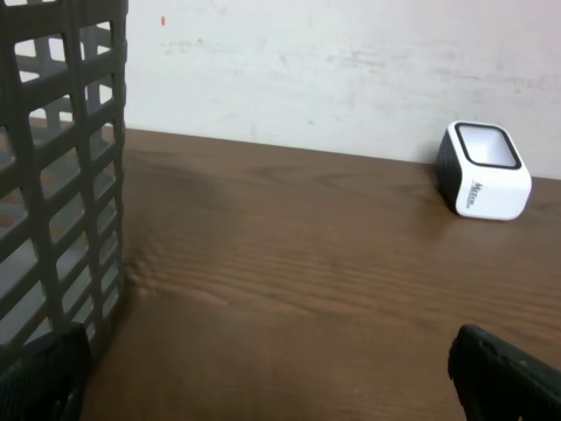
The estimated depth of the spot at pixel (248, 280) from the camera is 34.5 cm.
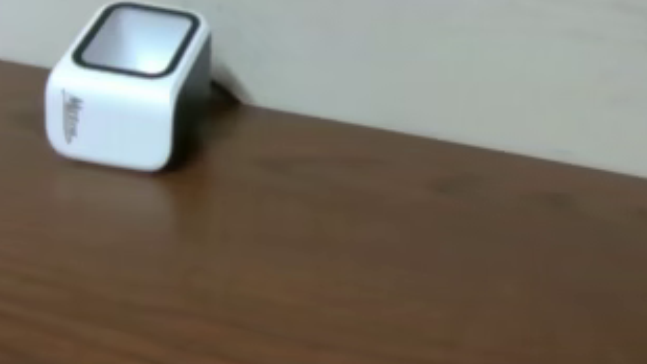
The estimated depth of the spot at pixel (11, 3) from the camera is 62.7 cm.
